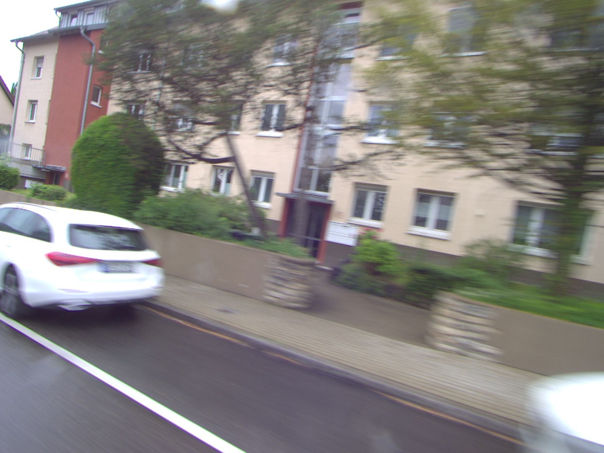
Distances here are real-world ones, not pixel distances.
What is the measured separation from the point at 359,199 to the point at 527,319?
8786mm

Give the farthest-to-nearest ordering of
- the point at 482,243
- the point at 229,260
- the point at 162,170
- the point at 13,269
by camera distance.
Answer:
the point at 482,243 > the point at 162,170 > the point at 229,260 > the point at 13,269

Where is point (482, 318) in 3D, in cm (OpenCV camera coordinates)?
(247, 121, 521)

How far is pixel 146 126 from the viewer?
8551mm

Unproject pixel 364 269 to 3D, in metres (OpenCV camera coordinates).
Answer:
(1.74, 1.17, 10.48)

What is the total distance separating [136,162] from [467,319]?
7.27m

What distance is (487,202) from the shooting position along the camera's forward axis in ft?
37.4

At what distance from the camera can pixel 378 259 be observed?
10.1 m

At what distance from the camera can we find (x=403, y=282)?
10180 mm

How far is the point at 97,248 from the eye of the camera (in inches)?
187

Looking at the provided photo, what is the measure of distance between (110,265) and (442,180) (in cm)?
1016

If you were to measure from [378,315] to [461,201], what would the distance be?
6.00 m

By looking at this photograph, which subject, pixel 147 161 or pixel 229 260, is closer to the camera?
pixel 229 260

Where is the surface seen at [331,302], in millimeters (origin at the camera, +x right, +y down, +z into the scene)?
(610, 1536, 7796)

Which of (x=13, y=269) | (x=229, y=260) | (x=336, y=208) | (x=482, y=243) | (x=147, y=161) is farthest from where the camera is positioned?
(x=336, y=208)

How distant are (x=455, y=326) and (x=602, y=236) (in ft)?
24.9

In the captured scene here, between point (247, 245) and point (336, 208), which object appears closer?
point (247, 245)

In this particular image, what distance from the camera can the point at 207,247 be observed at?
7.95m

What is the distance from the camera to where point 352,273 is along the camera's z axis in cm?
1036

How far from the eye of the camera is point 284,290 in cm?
683

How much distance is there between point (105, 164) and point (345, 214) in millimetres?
7808

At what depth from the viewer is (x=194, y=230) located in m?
8.48

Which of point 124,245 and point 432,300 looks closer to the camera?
point 124,245
